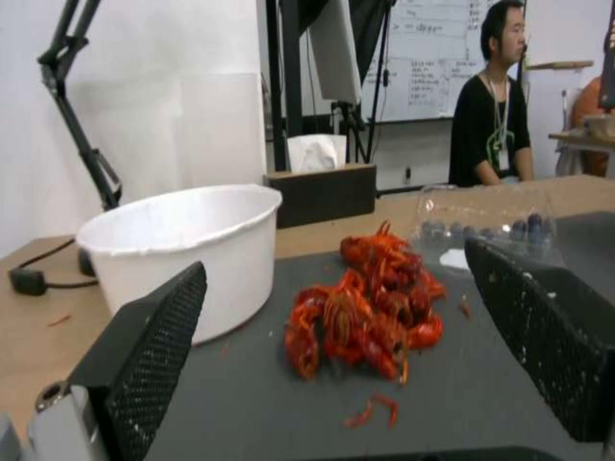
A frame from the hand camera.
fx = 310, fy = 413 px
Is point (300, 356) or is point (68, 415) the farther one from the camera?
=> point (300, 356)
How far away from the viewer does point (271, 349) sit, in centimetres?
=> 31.3
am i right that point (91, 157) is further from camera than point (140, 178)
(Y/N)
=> N
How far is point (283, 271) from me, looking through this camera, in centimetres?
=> 46.0
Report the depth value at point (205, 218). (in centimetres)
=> 47.1
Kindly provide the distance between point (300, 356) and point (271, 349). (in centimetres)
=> 4.6
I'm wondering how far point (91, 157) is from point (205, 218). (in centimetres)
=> 23.1
